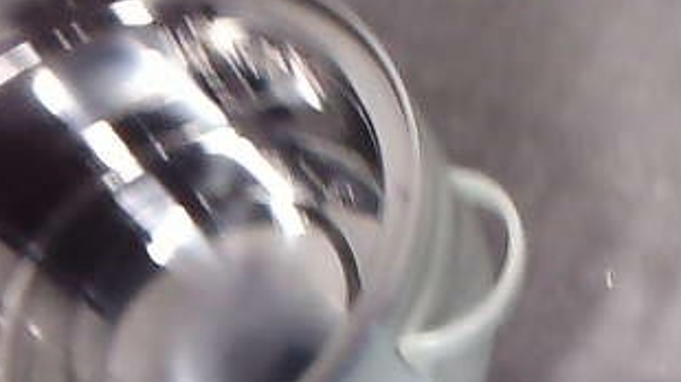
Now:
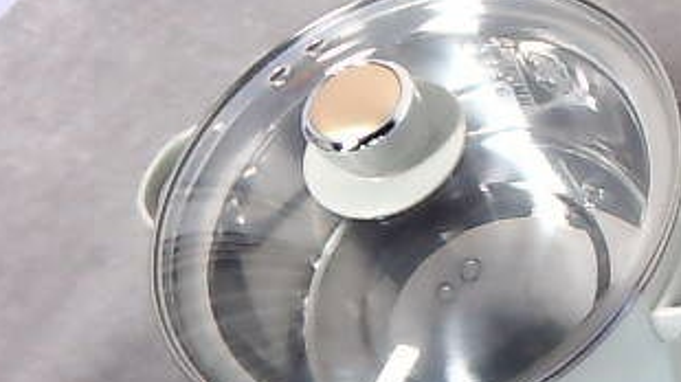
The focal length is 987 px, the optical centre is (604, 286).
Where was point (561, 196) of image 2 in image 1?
[295, 204]
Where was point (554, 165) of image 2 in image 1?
[288, 165]
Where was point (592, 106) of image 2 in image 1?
[315, 106]
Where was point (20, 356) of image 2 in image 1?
out of view
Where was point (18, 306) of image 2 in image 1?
out of view
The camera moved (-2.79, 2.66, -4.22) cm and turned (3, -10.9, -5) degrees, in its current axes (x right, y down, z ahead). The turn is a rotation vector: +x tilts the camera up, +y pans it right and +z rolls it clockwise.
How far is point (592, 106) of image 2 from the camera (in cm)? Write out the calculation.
Same point in image 1: (315, 106)
Lens distortion: small
With the camera's turn undone = (315, 106) rotated by (-3, 10.9, 5) degrees = (525, 149)
Disparity in x = 525 - 592 = -67 px
Pixels from centre = 525 - 604 = -79 px
Depth = (focal length * move right - pixels from centre * move ahead) / disparity = (987 * (-2.79) - (-79) * (-4.22)) / (-67) = (-2753.73 - 333.38) / (-67) = -3087.11 / (-67) = 46.1 cm
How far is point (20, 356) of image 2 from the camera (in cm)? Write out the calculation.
Same point in image 1: out of view, so can't triangulate
Depth by eye ~ 61.5 cm
